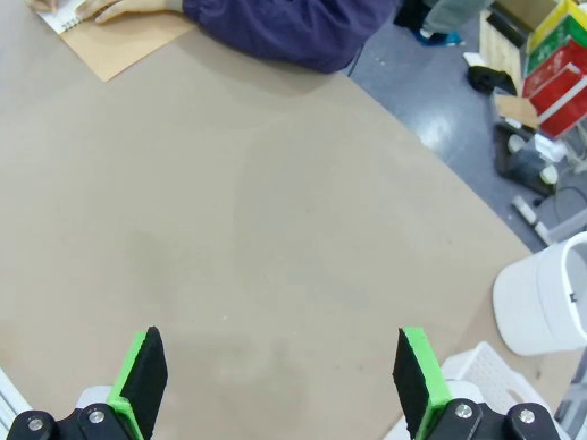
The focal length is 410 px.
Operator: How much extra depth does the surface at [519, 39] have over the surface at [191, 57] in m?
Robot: Close to 1.573 m.
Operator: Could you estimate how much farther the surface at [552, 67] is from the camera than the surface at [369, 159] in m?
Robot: Something like 1.173 m.
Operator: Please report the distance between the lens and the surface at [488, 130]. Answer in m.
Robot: 1.828 m or so.
